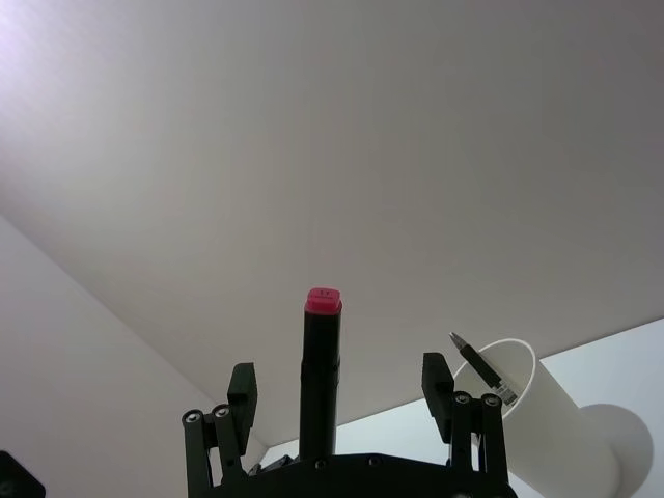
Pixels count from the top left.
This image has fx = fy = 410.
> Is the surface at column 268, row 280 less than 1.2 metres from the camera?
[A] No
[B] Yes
B
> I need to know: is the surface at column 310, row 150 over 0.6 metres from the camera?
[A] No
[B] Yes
A
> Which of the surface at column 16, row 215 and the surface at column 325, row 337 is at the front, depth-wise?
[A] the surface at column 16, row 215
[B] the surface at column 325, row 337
B
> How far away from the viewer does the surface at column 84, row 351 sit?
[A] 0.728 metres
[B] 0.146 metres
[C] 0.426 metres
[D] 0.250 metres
A
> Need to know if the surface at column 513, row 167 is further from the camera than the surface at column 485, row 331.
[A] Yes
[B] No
B
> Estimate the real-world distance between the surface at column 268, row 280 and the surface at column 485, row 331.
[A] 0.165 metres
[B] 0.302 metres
B
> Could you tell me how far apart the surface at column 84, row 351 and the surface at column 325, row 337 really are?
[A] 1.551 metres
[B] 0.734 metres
B
